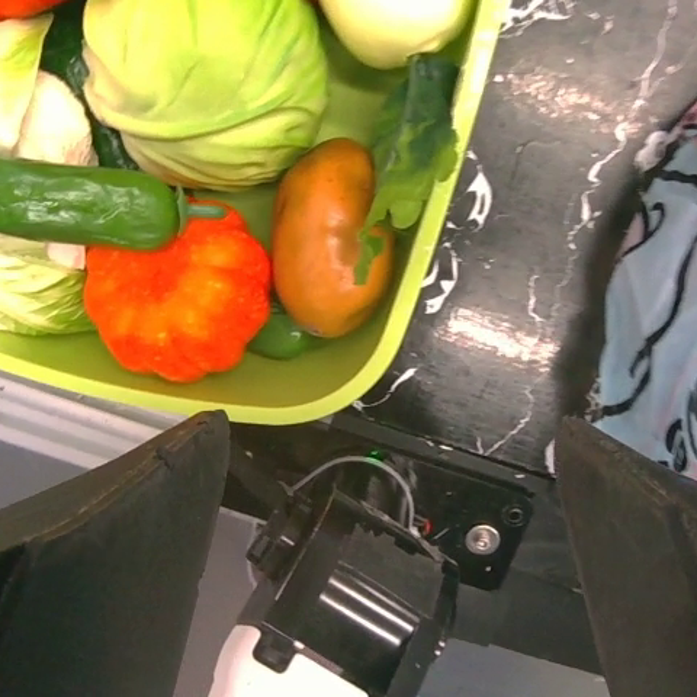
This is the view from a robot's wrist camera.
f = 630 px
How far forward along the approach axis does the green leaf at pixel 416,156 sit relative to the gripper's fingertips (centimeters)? 13.4 cm
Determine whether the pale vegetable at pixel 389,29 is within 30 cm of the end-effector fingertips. yes
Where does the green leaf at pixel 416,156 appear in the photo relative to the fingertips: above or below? above
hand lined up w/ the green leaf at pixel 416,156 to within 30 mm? yes
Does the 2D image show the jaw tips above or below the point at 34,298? below
